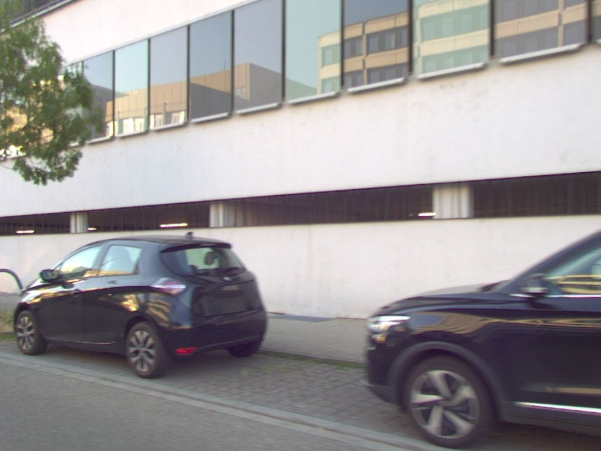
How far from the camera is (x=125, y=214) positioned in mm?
16830

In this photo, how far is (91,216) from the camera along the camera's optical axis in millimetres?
17632

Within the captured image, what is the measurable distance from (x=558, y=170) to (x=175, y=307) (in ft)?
19.1

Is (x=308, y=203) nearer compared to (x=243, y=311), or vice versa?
(x=243, y=311)

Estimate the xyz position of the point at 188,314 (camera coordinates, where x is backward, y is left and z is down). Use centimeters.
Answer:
(-633, 119, 91)

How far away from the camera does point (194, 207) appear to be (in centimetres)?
1457

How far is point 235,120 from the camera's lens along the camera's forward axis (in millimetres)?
12781

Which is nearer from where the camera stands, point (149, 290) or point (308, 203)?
point (149, 290)

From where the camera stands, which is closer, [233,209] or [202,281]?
[202,281]

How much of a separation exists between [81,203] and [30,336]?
8.63m

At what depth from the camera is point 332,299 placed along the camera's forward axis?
11096 mm

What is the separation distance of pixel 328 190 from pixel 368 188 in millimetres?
857

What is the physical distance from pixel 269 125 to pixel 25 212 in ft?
31.4

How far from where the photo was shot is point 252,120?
1248cm

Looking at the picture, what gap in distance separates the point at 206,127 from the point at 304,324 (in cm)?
531

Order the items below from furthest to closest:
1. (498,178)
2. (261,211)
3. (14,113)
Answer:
1. (261,211)
2. (14,113)
3. (498,178)

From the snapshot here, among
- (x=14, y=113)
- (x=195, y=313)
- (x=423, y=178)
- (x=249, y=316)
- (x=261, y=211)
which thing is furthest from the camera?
(x=261, y=211)

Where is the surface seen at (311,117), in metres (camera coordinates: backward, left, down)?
(-11.56, -0.19, -1.98)

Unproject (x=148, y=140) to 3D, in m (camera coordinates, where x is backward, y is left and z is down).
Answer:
(-14.50, 3.65, -1.98)

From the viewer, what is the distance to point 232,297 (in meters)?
6.83

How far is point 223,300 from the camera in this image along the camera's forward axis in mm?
6708

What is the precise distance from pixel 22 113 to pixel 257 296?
20.1 ft

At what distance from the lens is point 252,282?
7090 mm
